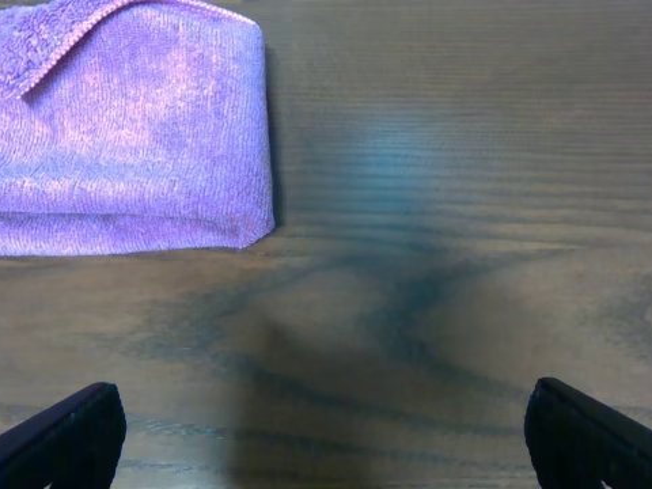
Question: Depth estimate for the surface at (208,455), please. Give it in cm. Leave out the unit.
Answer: 18

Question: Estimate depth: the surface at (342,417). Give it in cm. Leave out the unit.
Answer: 18

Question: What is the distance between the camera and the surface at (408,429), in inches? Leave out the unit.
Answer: 7

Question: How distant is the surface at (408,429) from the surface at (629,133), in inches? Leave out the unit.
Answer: 8

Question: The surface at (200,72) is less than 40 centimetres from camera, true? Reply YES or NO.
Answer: YES

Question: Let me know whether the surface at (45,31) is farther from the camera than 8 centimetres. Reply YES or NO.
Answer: YES

